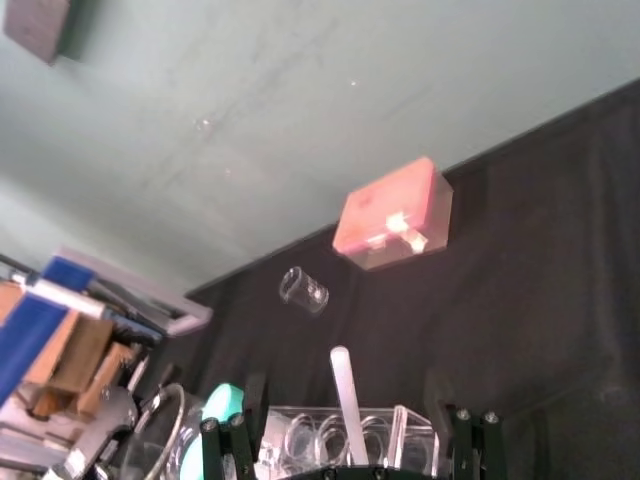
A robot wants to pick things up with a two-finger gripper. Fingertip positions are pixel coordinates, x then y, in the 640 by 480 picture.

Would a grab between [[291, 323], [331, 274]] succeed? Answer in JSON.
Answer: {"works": true}

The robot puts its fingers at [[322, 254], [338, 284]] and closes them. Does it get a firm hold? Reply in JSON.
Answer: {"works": false, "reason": "misses"}

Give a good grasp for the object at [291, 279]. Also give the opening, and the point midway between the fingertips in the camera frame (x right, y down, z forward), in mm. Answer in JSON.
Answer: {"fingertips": [[293, 314], [321, 272]], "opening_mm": 62, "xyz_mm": [-21, 59, 496]}

